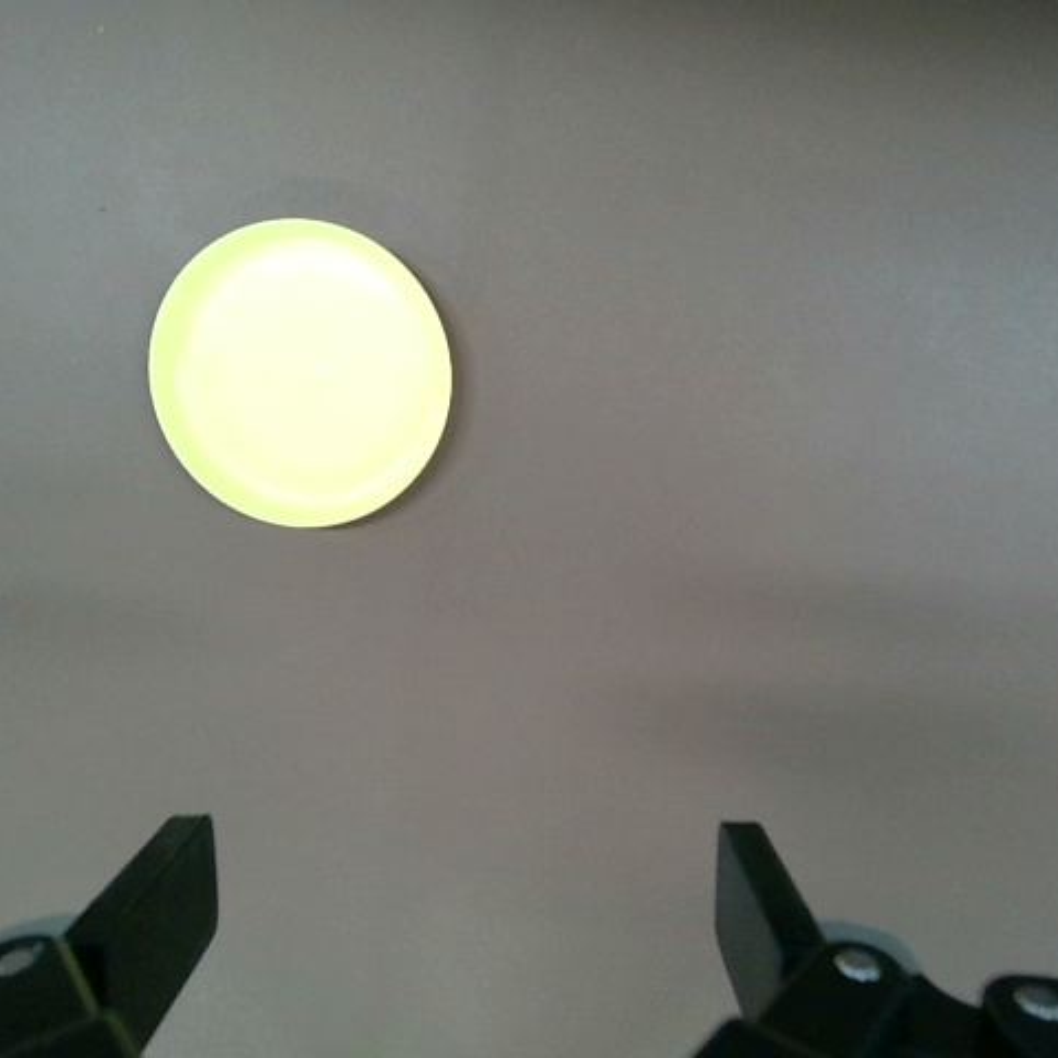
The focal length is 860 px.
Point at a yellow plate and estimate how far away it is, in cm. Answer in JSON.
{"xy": [298, 347], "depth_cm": 52.8}
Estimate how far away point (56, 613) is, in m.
0.565
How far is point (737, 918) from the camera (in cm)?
13.3
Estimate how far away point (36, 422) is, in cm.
54.2
